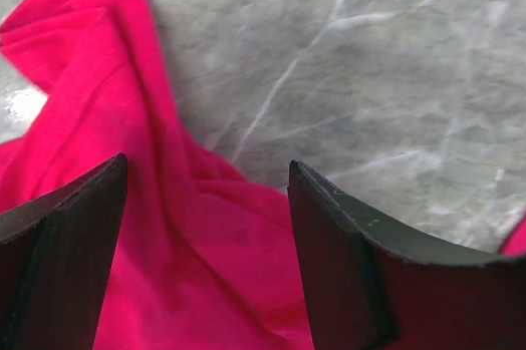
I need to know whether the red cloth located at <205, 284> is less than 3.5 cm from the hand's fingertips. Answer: Nope
